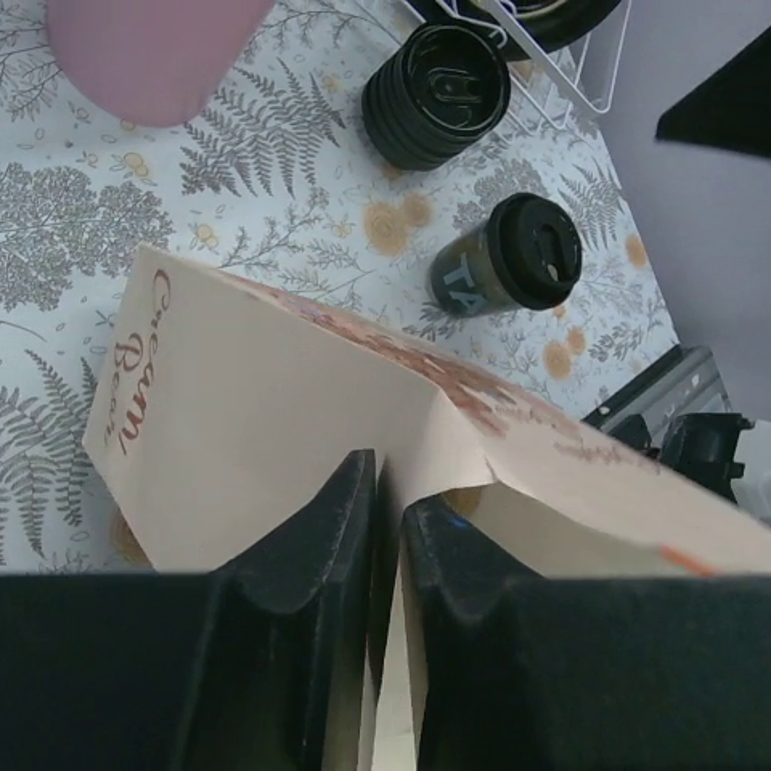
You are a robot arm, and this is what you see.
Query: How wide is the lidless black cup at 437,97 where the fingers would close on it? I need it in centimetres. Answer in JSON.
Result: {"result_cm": 11.5}
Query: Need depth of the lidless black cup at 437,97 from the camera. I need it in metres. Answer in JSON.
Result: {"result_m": 0.471}
